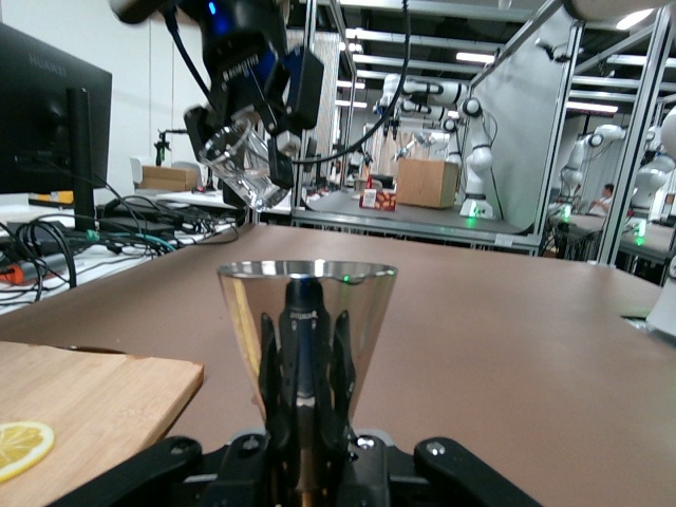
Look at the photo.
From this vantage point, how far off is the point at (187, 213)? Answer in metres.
1.214 metres
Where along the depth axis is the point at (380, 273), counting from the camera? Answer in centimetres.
10.9 centimetres
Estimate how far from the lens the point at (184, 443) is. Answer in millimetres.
117 millimetres
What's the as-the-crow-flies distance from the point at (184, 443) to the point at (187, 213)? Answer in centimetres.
118.6 centimetres
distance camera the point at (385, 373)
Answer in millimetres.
455 millimetres
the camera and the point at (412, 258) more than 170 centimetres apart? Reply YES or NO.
NO
